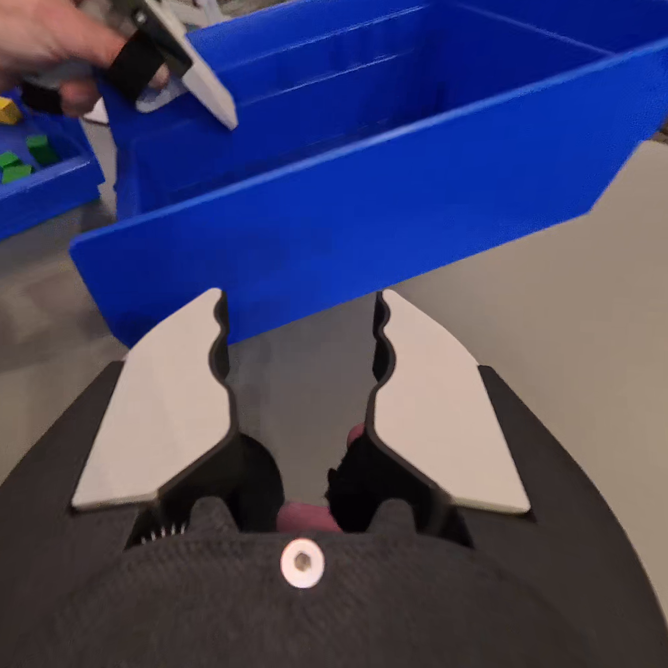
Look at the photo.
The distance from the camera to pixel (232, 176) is 12.1 inches.
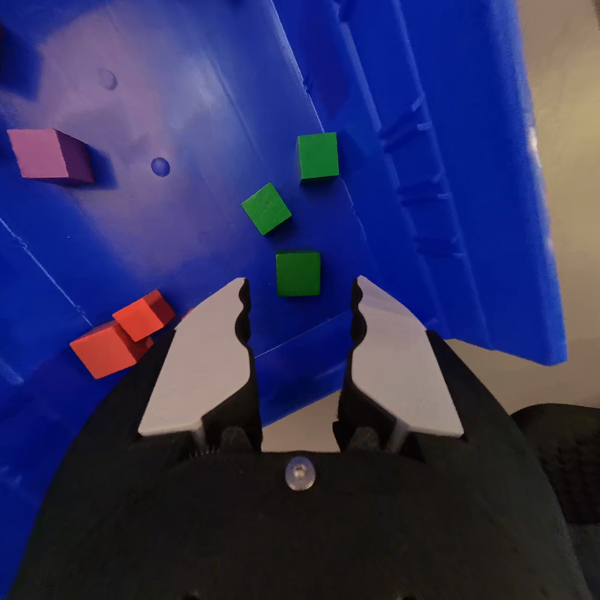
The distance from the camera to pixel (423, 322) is 5.5 inches.
